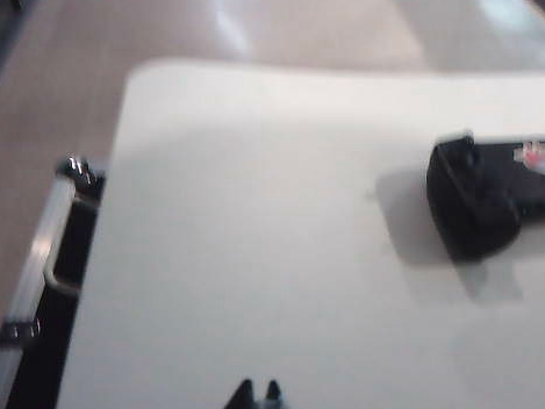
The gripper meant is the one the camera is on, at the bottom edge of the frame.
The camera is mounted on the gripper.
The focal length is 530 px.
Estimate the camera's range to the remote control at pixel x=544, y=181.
Roughly 426mm
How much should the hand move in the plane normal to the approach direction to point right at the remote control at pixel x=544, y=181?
Right by 196mm; down by 121mm
